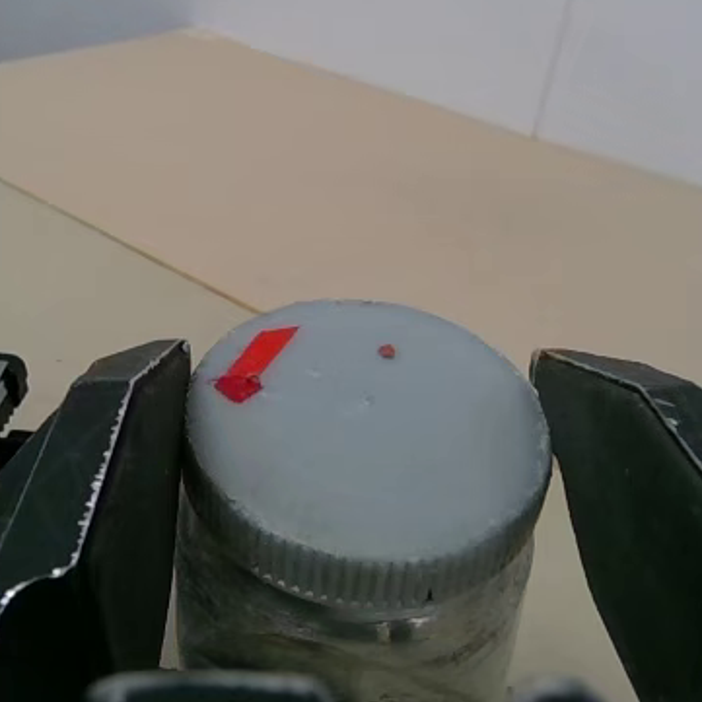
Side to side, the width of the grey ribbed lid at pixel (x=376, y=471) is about 4.1 cm.
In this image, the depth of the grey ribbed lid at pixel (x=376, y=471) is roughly 8.3 cm.
